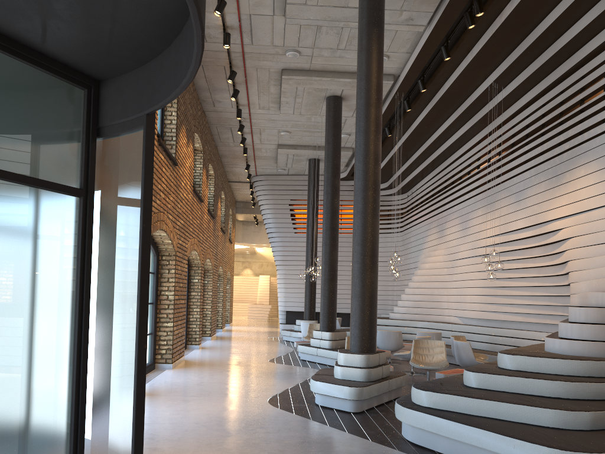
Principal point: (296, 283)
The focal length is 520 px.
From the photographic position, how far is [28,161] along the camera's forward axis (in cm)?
278

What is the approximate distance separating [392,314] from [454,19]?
27.5 ft

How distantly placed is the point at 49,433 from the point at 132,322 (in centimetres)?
77

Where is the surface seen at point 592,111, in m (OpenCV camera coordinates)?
(4.41, -2.56, 7.76)

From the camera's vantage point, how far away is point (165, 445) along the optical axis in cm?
498

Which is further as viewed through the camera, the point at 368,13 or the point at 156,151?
the point at 156,151

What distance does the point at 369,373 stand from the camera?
273 inches

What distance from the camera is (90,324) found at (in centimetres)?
317

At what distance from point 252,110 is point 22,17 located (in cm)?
1120

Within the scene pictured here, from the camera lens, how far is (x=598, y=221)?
7.54m

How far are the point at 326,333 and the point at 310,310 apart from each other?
18.1 ft

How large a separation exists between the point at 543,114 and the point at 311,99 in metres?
4.98

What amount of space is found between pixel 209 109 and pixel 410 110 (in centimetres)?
500

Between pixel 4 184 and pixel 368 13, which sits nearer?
pixel 4 184

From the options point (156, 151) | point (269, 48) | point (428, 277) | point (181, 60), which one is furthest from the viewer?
point (428, 277)

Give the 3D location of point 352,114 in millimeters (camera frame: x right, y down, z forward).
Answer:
(1384, -4176, 12878)

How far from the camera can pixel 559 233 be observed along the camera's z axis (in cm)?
866

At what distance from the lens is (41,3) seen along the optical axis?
231cm

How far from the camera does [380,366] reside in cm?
725

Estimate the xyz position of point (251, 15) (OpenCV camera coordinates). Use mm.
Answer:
(-753, -4482, 8705)

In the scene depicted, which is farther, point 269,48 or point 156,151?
point 269,48

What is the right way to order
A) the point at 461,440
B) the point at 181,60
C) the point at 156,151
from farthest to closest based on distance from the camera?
the point at 156,151
the point at 461,440
the point at 181,60

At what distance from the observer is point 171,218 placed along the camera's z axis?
9440 millimetres
